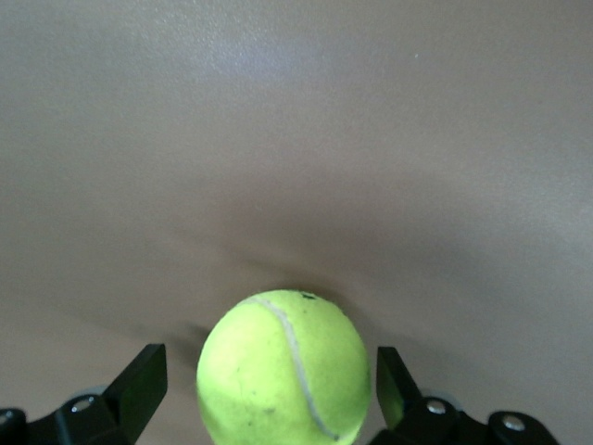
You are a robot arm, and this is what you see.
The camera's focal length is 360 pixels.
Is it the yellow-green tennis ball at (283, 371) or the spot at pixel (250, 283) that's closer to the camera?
The yellow-green tennis ball at (283, 371)
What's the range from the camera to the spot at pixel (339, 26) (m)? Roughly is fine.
Approximately 0.14 meters
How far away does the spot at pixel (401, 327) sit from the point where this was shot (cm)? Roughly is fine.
Approximately 16 centimeters
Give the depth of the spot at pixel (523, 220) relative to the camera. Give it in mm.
Approximately 150 millimeters
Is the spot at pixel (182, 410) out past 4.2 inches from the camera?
Yes
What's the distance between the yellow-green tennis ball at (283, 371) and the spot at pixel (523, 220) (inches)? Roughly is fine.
Approximately 5 inches
